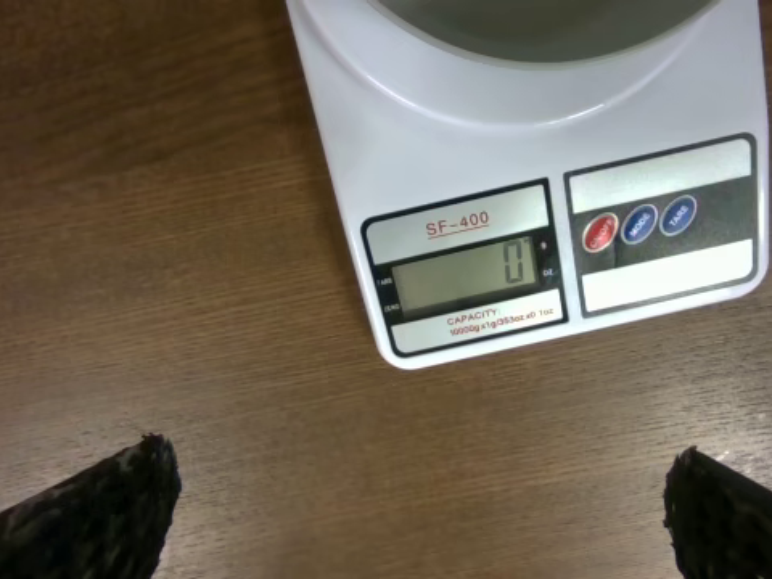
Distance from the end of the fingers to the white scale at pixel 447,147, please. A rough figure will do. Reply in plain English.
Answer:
The Euclidean distance from the gripper fingertips to the white scale at pixel 447,147 is 12 centimetres.
